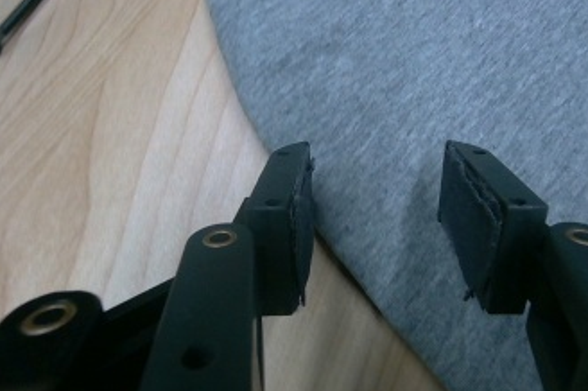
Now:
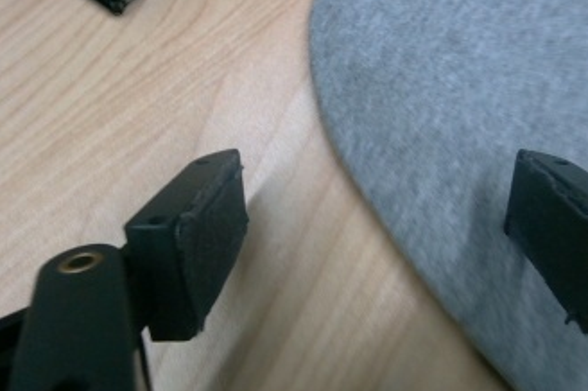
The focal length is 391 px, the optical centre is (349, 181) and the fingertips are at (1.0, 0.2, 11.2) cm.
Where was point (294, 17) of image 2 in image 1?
[158, 15]
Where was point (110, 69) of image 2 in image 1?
out of view
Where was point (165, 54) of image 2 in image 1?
[47, 78]
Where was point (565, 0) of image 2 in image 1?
out of view
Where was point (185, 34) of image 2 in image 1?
[62, 56]
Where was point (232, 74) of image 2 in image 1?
[110, 78]
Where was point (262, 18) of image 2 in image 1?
[129, 24]
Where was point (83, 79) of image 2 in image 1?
out of view
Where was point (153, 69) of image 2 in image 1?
[38, 93]
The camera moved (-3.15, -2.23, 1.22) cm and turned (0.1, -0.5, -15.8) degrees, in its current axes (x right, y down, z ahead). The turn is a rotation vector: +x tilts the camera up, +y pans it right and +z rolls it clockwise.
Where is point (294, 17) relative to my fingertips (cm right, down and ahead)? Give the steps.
Match in image 1: (158, 15)
Lens distortion: small
Corrected for the turn = (158, 15) rotated by (-0.1, 0.5, 15.8) degrees = (214, -29)
Disparity in x = 214 - 294 = -80 px
Pixels from centre = 214 - 349 = -135 px
Depth = (focal length * move right - pixels from centre * move ahead) / disparity = (391 * (-3.15) - (-135) * 1.22) / (-80) = (-1231.65 - (-164.7)) / (-80) = -1066.95 / (-80) = 13.3 cm
Right of the camera = (x - centre x) * depth / focal length = (294 - 349) * 13.3 / 391 = -1.9 cm
Down from the camera = (y - centre y) * depth / focal length = (17 - 181) * 13.3 / 391 = -5.6 cm
From the fingertips = (right, down, depth) - fingertips = (-1.9, -5.6, 13.3) - (1.0, 0.2, 11.2) = (-2.9, -5.8, 2.1) cm
Is that point where the fingertips would close? no
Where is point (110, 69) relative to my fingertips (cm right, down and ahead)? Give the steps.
Match in image 1: out of view, so can't triangulate
Depth ≈ 11.9 cm
Right of the camera ≈ -7.4 cm
Down from the camera ≈ -3.5 cm
From the fingertips = (right, down, depth) - fingertips = (-7.4, -3.5, 11.9) - (1.0, 0.2, 11.2) = (-8.4, -3.7, 0.7) cm
Is that point where the fingertips would close? no
